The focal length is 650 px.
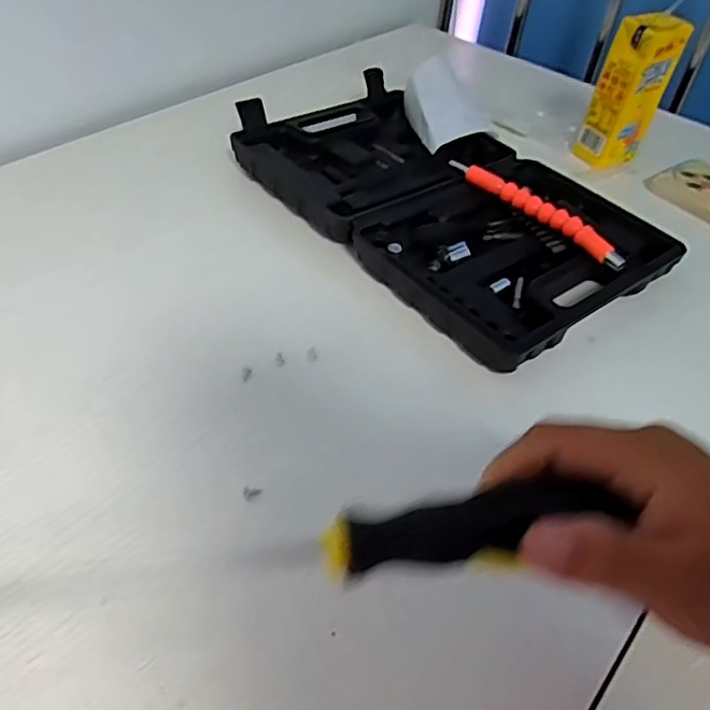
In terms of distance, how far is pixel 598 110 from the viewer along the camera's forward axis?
2.067ft

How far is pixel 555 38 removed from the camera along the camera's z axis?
36.72 inches

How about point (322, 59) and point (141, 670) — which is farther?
point (322, 59)

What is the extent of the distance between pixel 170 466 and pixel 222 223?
0.887 ft

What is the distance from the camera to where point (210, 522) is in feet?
1.11

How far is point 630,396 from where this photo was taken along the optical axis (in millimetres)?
847

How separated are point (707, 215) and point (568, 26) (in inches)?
17.98

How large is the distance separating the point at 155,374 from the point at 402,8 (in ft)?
2.69

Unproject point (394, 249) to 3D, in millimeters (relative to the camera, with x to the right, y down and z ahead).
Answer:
(29, -78, 479)

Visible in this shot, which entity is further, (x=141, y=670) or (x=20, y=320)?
(x=20, y=320)

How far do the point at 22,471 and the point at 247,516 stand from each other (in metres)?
0.13

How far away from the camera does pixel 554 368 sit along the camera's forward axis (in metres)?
0.91

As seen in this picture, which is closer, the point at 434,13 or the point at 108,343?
the point at 108,343

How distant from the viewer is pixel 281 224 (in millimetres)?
562

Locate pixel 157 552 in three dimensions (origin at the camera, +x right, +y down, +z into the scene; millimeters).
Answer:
(-99, 99, 324)

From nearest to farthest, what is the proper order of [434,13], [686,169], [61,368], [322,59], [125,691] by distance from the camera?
[125,691], [61,368], [686,169], [322,59], [434,13]

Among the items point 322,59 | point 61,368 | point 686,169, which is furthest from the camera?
point 322,59

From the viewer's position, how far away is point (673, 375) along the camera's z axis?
0.78 meters

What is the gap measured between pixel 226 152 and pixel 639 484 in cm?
50.6

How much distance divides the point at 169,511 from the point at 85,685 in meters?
0.09

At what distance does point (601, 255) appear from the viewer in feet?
1.56

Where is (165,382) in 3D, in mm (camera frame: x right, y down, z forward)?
(-118, 17, 401)

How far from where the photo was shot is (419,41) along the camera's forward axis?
3.142ft
